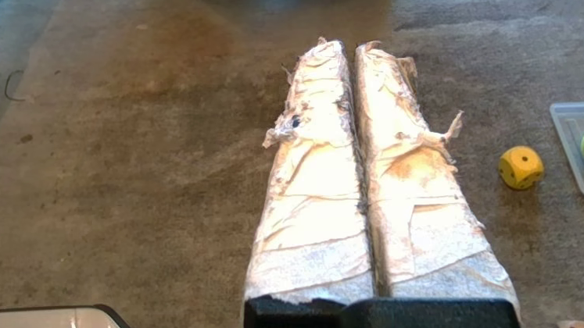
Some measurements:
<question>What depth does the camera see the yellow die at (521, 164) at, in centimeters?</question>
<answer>~77 cm</answer>
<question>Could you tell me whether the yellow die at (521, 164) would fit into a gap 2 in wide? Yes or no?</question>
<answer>no</answer>
